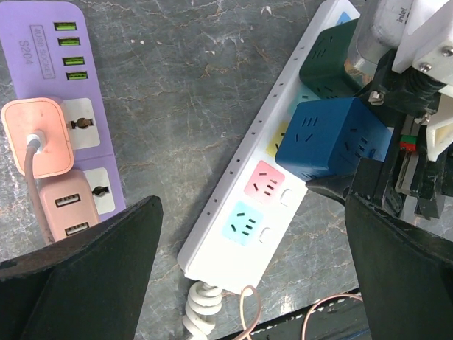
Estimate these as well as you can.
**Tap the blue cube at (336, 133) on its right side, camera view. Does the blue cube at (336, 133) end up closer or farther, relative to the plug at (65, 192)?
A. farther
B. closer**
B. closer

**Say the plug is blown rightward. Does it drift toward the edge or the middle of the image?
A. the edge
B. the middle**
B. the middle

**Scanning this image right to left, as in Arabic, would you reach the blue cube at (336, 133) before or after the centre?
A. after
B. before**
B. before

